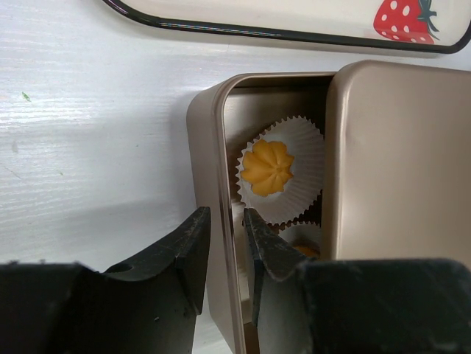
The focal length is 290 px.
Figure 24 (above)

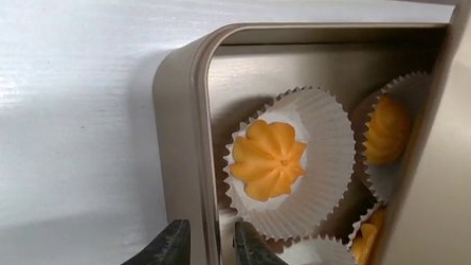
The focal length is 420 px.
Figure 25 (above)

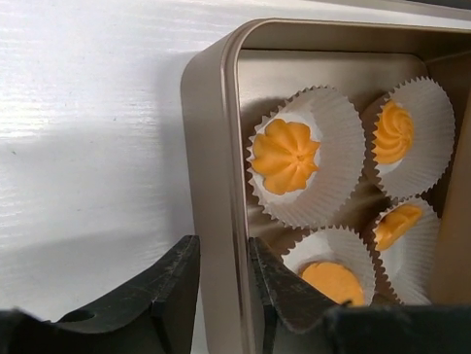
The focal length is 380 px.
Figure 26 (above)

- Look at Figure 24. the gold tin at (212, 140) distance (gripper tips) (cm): 3.9
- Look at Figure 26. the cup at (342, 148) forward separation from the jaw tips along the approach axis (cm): 8.5
